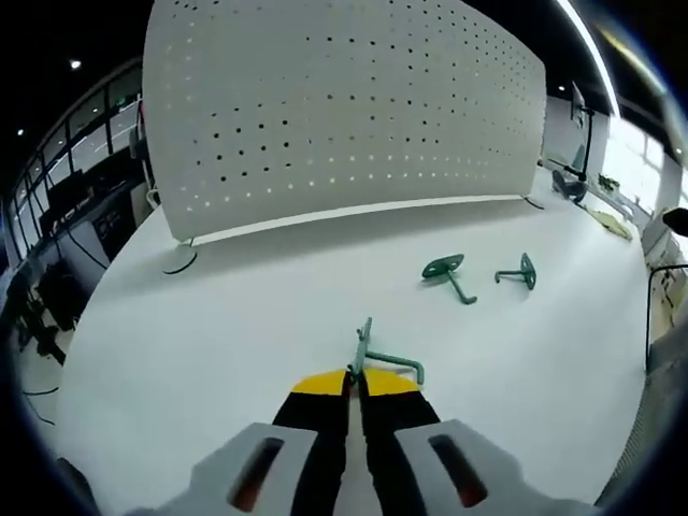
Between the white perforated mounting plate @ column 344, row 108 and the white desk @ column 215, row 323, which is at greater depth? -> the white perforated mounting plate
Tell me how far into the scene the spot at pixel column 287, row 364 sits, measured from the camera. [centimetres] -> approximately 13.0 cm
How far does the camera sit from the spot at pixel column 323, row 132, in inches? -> approximately 8.9 in
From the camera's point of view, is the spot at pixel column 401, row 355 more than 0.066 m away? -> yes
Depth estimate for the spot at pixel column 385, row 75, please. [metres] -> approximately 0.200 m
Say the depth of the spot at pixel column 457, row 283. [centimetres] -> approximately 17.9 cm
